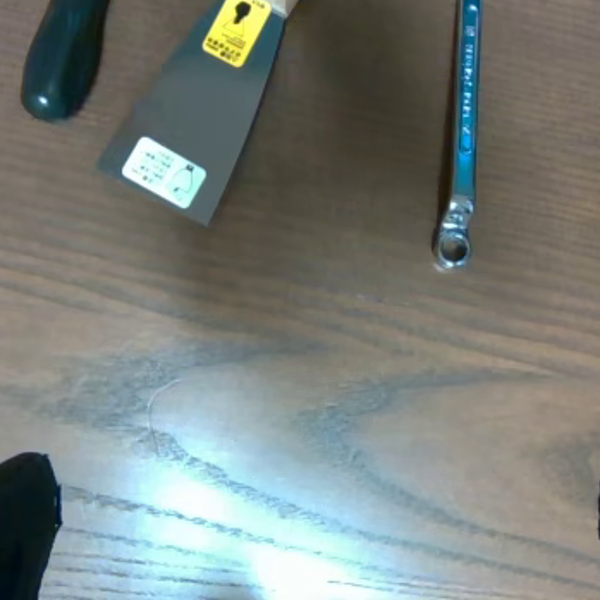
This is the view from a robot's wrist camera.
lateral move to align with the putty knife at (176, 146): 63 millimetres left
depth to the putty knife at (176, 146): 226 millimetres
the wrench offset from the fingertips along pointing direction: 155 millimetres
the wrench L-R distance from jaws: 54 millimetres right
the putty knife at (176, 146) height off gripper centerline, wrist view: 25 millimetres up
